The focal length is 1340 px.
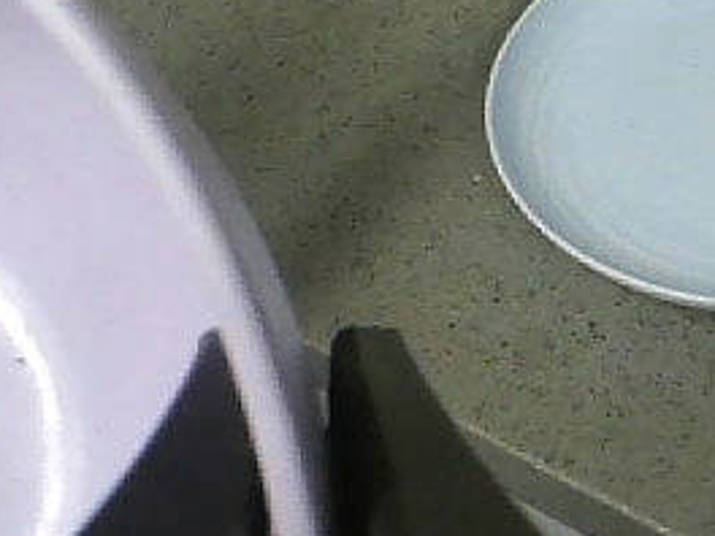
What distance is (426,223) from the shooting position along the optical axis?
0.59 meters

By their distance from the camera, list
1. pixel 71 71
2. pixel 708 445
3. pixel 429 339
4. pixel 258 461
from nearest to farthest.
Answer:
1. pixel 258 461
2. pixel 71 71
3. pixel 708 445
4. pixel 429 339

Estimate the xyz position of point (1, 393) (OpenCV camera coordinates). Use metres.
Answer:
(-0.042, 0.015, 0.159)

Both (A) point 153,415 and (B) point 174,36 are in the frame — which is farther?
(B) point 174,36

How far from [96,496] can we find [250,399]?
6.1cm

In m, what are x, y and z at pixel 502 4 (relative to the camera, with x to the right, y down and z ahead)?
(0.074, -0.132, 0.662)

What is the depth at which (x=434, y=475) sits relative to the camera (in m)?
0.09

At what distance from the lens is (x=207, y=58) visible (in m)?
0.69

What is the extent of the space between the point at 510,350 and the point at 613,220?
0.230 ft

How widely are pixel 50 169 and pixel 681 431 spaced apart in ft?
1.30

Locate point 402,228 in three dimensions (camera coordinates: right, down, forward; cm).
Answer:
(2.0, -1.7, 59.0)

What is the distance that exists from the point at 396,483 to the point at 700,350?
0.45 meters

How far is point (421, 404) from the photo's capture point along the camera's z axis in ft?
0.34

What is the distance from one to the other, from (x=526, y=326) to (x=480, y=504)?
0.46 m

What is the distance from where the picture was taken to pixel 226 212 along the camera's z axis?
107mm

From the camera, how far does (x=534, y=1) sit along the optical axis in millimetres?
658

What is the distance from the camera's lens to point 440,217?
589 mm

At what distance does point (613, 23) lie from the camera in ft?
2.02

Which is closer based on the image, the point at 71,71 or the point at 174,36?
the point at 71,71

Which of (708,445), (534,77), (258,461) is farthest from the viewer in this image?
(534,77)

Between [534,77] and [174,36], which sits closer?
[534,77]

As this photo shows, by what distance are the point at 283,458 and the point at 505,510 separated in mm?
17

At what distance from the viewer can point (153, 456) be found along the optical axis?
0.09 metres
